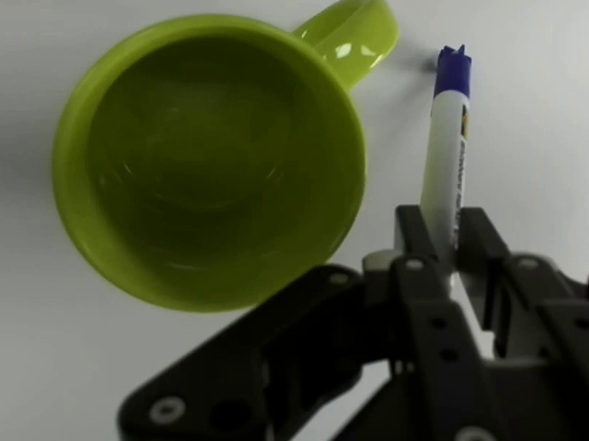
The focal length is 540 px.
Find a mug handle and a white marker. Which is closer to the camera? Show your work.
Mug handle: at (355, 36), depth ≈ 16.2 cm
White marker: at (446, 149), depth ≈ 18.4 cm
Depths: 16.2 < 18.4
Answer: mug handle
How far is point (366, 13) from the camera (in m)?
0.165
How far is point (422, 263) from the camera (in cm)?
12.9
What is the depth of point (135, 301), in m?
0.240
